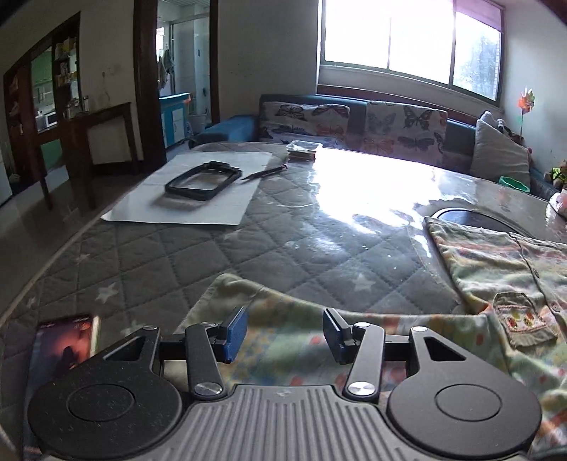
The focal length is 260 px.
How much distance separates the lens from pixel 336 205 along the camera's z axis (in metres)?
0.351

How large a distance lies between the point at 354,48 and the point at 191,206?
2.743 m

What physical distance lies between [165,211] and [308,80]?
1.884m

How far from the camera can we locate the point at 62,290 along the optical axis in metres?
0.203

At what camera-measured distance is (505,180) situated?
1.332m

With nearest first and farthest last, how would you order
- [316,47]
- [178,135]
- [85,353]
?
[85,353], [316,47], [178,135]

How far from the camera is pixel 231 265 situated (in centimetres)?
24.7

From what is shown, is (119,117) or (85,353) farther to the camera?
(119,117)

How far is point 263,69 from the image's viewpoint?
66.62 inches

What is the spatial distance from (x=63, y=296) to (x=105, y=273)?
0.057 metres

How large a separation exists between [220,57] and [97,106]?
58.21 inches

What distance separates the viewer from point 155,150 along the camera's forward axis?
7.695 ft

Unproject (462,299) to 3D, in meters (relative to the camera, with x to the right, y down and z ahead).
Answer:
(0.172, 0.049, 0.211)

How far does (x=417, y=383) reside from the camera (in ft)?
0.185

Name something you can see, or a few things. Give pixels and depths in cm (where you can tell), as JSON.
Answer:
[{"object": "book", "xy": [63, 351]}, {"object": "small tray", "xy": [304, 148], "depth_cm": 52.4}, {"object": "small olive pocket", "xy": [520, 318]}, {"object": "quilted grey table cover", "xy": [177, 256], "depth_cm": 25.6}, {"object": "white sheet", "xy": [171, 209], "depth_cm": 33.4}]

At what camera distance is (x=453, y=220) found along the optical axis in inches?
13.46

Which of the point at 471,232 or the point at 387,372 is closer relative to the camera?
the point at 387,372

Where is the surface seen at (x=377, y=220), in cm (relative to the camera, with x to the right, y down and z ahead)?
(11.8, -3.5, 32.3)
